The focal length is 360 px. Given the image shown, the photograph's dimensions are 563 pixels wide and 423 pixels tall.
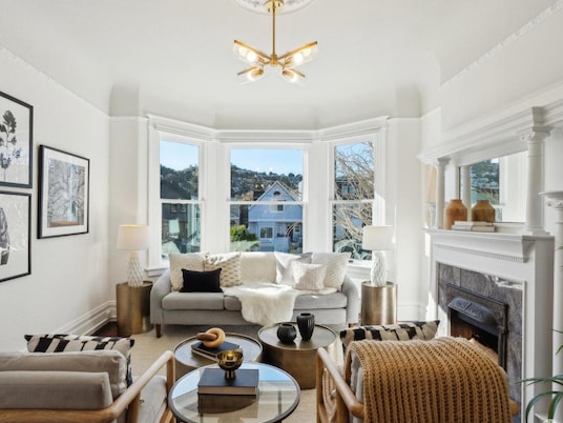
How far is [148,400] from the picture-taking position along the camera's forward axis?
70.8 inches

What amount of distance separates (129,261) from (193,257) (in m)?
0.72

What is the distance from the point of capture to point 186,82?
14.3 ft

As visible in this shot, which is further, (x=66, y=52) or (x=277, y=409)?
(x=66, y=52)

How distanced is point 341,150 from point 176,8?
2.85 metres

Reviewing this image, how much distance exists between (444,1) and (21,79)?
337cm

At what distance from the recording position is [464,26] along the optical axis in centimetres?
295

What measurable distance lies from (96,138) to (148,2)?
6.27 ft

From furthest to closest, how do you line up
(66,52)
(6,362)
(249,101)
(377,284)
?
(249,101) → (377,284) → (66,52) → (6,362)

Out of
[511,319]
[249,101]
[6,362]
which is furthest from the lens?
[249,101]

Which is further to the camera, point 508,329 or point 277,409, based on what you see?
point 508,329

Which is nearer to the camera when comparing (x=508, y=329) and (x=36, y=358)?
(x=36, y=358)

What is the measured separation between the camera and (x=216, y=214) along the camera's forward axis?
5127 millimetres

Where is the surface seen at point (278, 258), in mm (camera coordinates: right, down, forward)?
(-36, 607, 4645)

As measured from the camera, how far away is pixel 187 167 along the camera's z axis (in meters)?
4.97

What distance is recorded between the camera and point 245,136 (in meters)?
5.12

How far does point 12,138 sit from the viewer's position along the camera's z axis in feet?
9.02

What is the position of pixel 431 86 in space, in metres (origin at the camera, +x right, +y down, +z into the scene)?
(1.66, -1.38, 4.02)

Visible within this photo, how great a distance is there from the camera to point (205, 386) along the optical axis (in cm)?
180

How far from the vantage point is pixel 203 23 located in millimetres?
3043

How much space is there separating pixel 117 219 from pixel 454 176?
3.78 meters

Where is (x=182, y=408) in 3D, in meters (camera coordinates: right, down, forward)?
(-0.48, 0.95, 1.72)

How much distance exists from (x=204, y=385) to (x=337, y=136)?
3.85 metres
